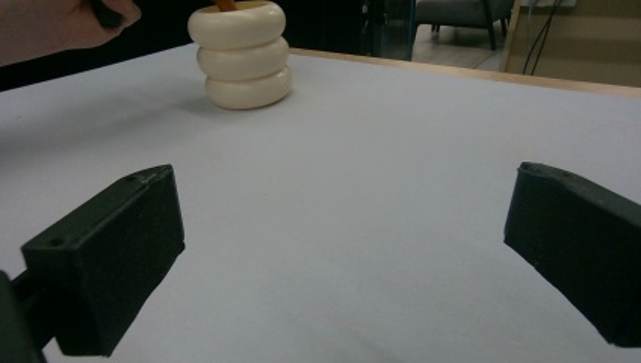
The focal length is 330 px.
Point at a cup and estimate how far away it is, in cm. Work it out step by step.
Pixel: (244, 64)
Endpoints: (197, 58), (287, 49)
Apparent size = sqrt((287 - 197)^2 + (58 - 49)^2) = 90 px
Real size ≈ 9.6 cm
Distance from the camera = focal length * real size / apparent size = 330 * 9.6 / 90 = 35.2 cm
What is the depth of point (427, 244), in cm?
18.5
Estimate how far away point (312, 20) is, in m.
1.41
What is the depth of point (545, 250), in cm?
8.0
